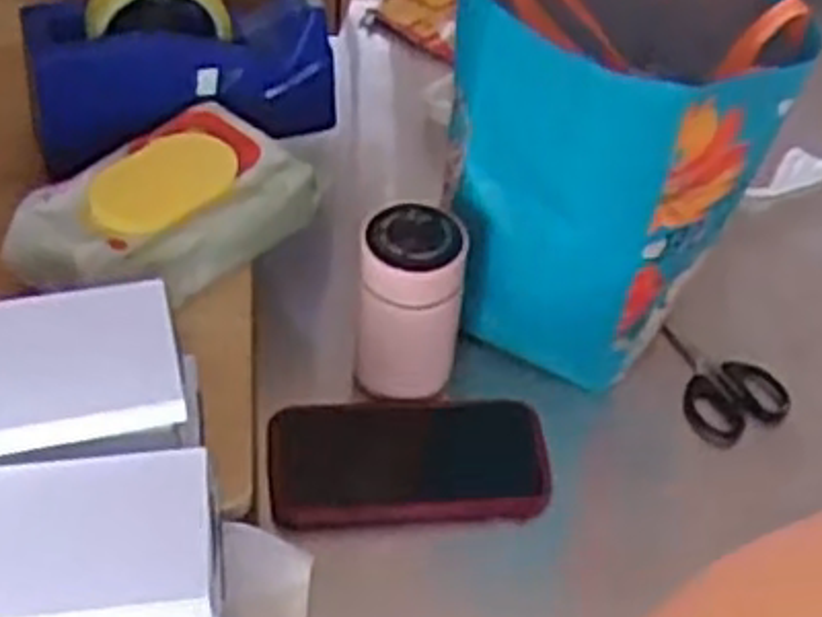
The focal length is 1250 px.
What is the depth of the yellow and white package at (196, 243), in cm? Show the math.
Opposite edges: (31, 290), (289, 151)
Real size ≈ 18.4 cm
Apparent size = sqrt((289 - 31)^2 + (290 - 151)^2) = 293 px
Distance = focal length * real size / apparent size = 1250 * 18.4 / 293 = 78.5 cm
